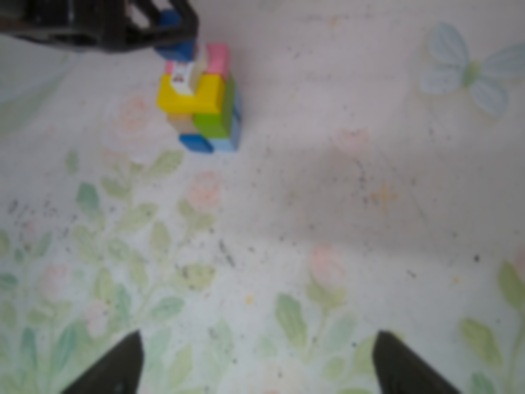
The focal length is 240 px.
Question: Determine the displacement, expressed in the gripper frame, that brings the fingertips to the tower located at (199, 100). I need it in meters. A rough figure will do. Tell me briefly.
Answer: About 0.05 m left, 0.07 m up and 0.18 m forward.

